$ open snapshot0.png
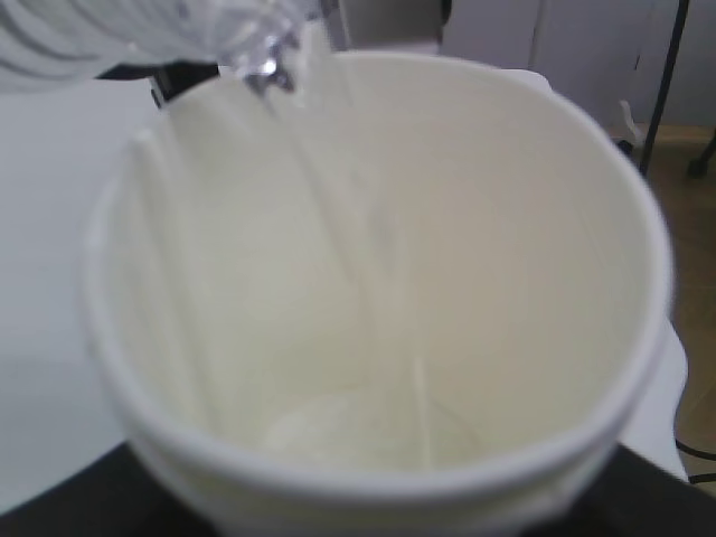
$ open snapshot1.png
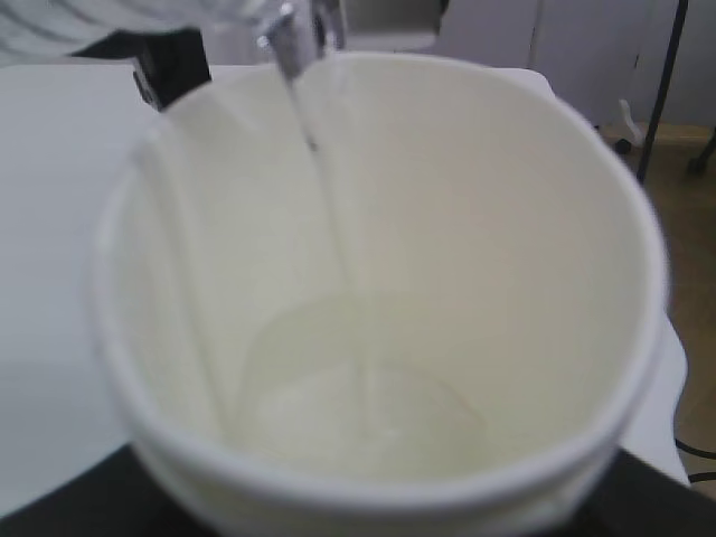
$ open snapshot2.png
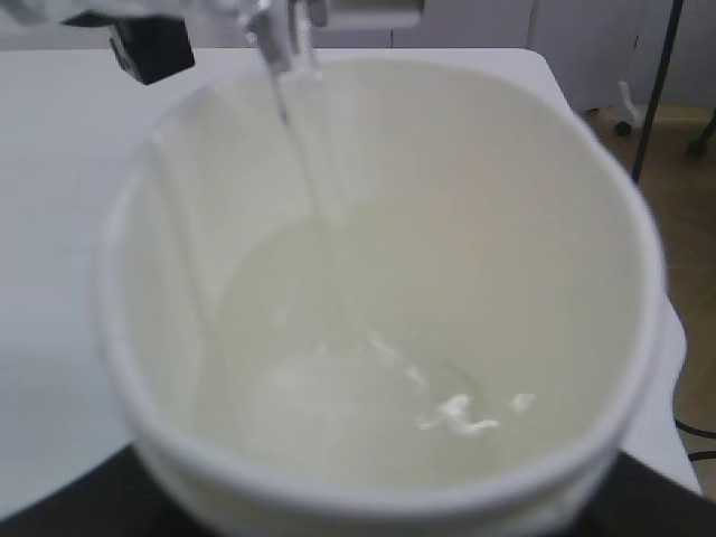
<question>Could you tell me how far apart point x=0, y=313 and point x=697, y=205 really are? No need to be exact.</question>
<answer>That's roughly 1.5 m.</answer>
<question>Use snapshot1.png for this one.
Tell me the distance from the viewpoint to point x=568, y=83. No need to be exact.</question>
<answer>Depth: 1.4 m.</answer>
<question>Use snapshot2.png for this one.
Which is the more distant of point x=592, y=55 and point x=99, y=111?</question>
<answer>Point x=592, y=55 is the more distant one.</answer>
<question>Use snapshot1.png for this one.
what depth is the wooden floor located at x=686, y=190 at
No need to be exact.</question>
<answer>Roughly 1.5 m.</answer>
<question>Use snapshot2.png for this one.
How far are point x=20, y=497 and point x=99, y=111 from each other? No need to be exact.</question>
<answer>I get 0.3 m.</answer>
